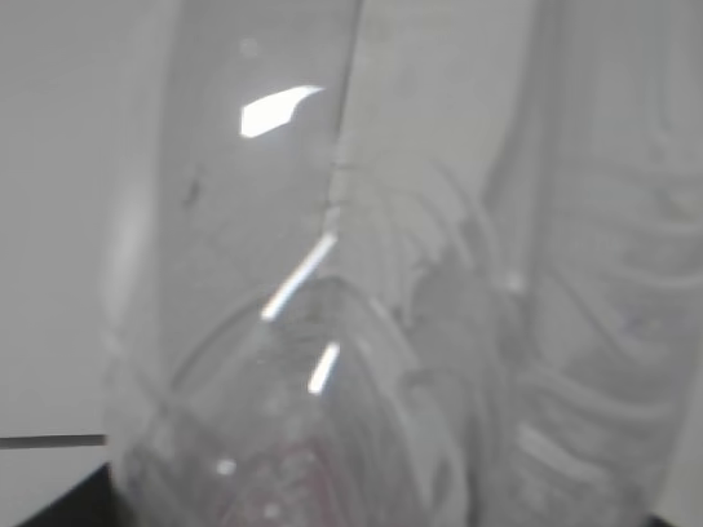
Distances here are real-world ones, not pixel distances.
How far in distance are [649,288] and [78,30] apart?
0.351m

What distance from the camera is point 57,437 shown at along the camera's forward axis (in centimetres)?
36.1

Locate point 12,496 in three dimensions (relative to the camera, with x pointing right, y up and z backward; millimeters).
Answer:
(-187, -128, -355)

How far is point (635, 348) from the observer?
0.312 metres

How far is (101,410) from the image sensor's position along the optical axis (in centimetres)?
36.8

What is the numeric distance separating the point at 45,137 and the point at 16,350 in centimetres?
12.4

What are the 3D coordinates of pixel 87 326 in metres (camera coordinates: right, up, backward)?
(-0.153, -0.036, -0.368)

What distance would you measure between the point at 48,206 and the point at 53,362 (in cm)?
9.0

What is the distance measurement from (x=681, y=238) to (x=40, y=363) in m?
0.344

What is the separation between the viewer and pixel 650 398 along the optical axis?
0.307 m

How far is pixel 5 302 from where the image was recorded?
0.359 m

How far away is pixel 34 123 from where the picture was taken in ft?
1.210

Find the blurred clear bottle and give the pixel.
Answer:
[406, 341]

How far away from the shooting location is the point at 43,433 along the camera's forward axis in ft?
1.179

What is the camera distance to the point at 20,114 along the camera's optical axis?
14.46 inches
